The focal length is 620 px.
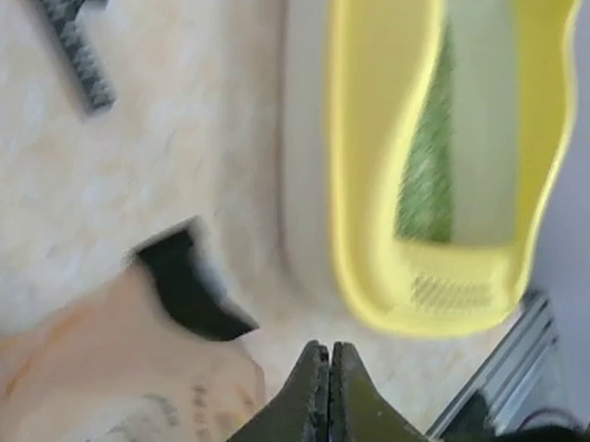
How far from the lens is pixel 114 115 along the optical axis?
0.399 meters

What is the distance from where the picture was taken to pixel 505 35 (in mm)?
619

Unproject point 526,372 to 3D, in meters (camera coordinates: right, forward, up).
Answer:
(0.302, 0.773, -0.197)

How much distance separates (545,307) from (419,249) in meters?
0.434

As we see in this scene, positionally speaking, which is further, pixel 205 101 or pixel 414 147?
pixel 414 147

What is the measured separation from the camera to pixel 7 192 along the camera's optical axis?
349 millimetres

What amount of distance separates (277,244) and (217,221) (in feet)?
0.198

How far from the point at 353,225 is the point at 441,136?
0.264 meters

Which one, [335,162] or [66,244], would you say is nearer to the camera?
[66,244]

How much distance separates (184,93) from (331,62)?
0.103 meters

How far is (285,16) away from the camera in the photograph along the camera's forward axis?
0.511 metres

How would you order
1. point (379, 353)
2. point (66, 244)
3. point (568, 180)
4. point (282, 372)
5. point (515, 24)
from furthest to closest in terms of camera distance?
point (568, 180) > point (515, 24) > point (379, 353) > point (282, 372) > point (66, 244)

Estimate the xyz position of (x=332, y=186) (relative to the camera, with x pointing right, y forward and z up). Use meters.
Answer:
(0.025, 0.413, 0.022)

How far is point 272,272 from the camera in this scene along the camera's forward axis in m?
0.481

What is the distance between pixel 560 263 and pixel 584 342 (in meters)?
0.124

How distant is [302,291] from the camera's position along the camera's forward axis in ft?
1.648

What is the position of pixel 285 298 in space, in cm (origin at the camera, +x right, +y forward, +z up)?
(-0.7, 48.8, -6.2)

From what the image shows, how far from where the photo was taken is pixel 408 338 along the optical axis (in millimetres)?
599

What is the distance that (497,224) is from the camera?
1.968ft

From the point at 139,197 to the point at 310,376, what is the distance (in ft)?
1.014

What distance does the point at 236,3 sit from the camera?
18.77 inches

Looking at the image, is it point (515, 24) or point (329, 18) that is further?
point (515, 24)

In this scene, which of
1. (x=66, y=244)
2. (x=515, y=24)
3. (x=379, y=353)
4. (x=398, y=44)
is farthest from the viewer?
(x=515, y=24)
